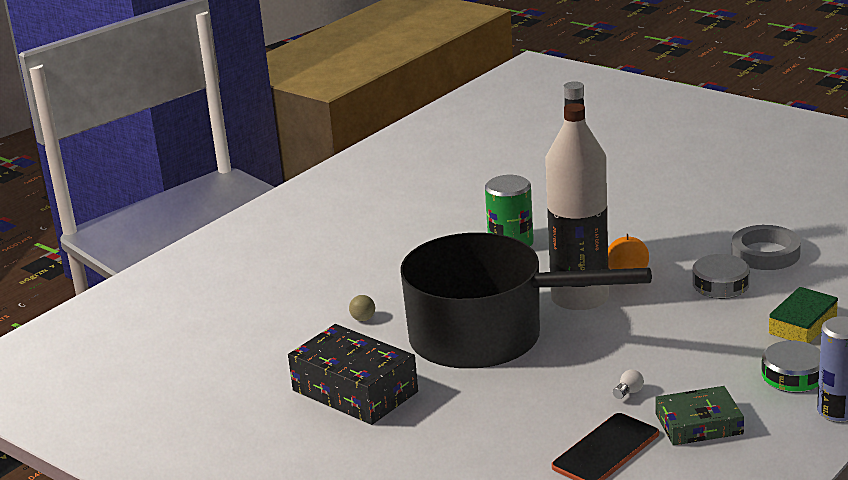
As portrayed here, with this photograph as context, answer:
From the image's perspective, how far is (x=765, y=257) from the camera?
230.7 centimetres

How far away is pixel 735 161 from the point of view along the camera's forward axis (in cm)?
266.5

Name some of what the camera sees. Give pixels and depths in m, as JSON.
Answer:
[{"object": "box", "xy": [353, 373], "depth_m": 2.030}, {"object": "phone", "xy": [605, 448], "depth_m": 1.928}]

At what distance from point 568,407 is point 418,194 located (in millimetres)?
714

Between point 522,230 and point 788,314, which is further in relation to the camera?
point 522,230

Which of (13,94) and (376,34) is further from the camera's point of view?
(13,94)

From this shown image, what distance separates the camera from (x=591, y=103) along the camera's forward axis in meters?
2.942

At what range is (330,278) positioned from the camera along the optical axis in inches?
94.36

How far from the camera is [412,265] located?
7.277 feet

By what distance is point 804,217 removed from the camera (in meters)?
2.460

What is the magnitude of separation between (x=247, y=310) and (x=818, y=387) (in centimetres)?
87.3

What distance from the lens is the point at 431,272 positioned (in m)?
2.257

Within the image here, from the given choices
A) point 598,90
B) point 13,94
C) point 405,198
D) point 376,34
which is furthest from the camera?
point 13,94

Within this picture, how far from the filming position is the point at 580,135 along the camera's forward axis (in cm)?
214.5

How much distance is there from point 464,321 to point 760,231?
575 millimetres

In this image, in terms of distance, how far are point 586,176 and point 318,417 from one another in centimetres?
51.3

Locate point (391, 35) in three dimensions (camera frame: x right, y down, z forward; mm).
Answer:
(-84, -526, 3865)

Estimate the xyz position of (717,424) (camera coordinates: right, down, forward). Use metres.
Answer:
(0.378, 0.237, 1.932)
